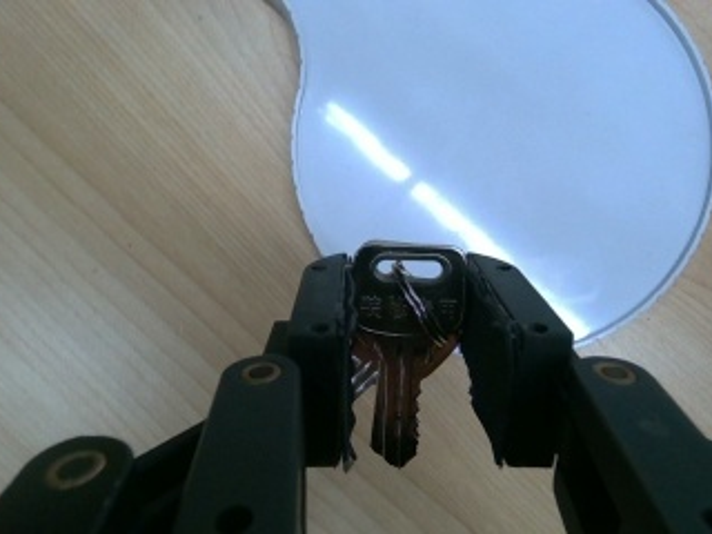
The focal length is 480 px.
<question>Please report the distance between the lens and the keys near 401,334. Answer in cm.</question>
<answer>9.5 cm.</answer>
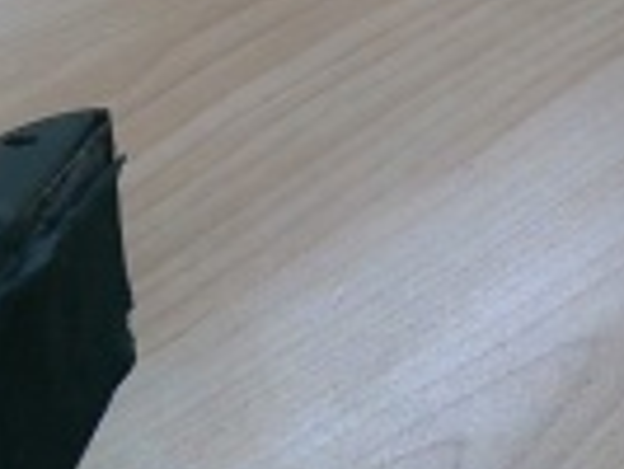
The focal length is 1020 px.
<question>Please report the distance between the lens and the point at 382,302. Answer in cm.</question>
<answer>22.4 cm.</answer>
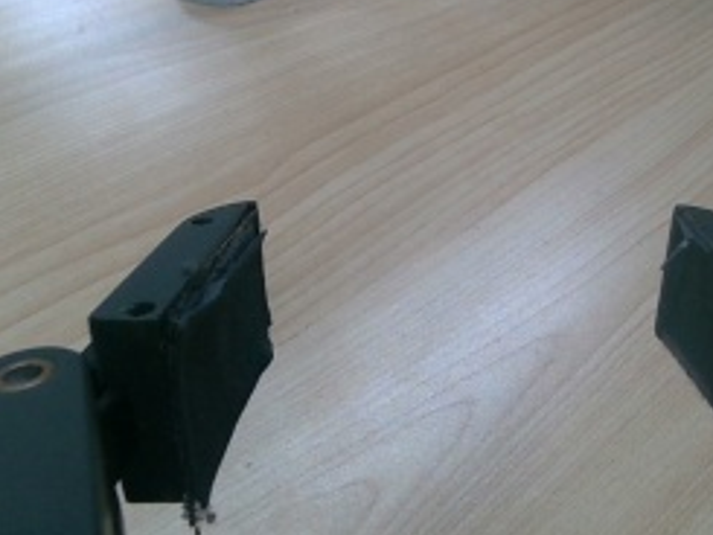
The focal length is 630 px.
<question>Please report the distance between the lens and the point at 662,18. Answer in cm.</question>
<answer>32.3 cm.</answer>
